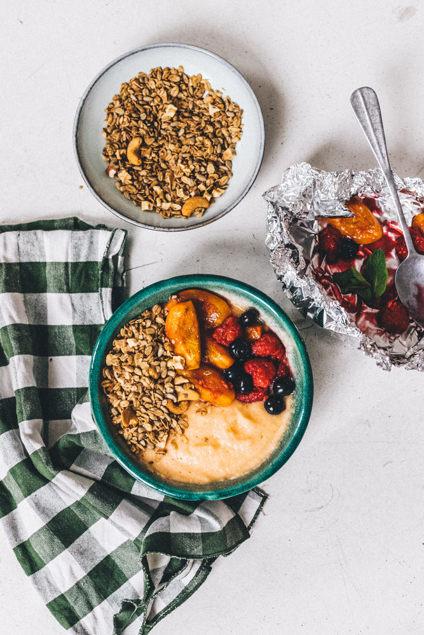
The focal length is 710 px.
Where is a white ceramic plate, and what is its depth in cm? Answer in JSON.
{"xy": [192, 66], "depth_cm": 55.8}
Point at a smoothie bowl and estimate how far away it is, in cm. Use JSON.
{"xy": [200, 387], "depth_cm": 52.0}
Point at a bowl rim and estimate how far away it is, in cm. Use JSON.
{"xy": [110, 437], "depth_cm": 52.3}
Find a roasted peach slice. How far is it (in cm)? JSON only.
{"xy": [184, 333], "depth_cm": 51.5}
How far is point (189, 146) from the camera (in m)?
0.550
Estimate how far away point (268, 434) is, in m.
0.531
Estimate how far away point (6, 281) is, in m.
0.565
